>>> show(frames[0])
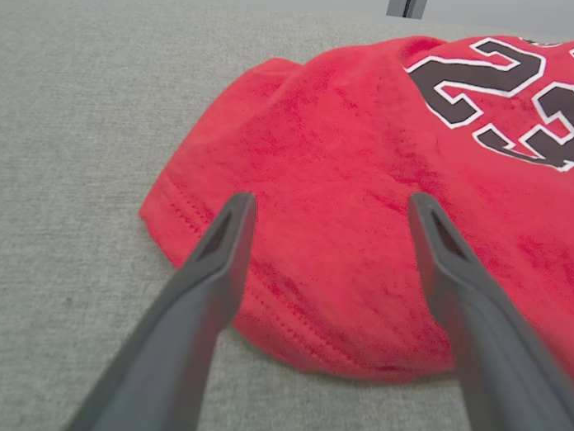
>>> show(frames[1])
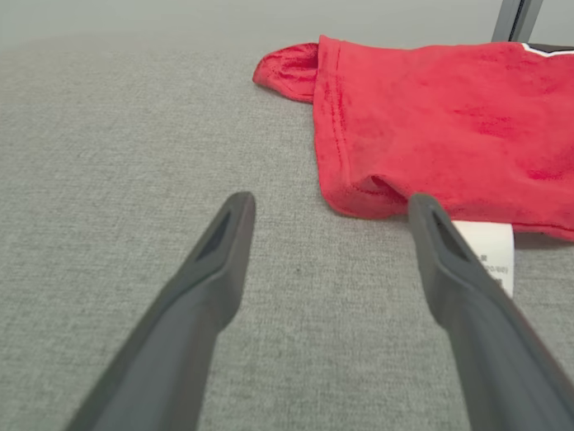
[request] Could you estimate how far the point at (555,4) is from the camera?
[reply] About 57.4 cm
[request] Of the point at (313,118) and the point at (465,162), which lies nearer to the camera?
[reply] The point at (465,162)
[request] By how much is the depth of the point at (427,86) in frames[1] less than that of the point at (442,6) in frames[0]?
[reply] 39.4 cm
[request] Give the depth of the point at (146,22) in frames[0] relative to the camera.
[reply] About 29.6 cm
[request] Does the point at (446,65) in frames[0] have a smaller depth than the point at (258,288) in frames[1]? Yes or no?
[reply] No
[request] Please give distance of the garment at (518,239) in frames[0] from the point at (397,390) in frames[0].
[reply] About 6.8 cm
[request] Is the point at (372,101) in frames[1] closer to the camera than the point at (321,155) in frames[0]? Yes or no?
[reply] No
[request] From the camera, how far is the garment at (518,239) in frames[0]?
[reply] About 13.8 cm
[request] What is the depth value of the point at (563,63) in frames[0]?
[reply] About 19.2 cm
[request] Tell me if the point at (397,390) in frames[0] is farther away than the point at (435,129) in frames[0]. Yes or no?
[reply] No
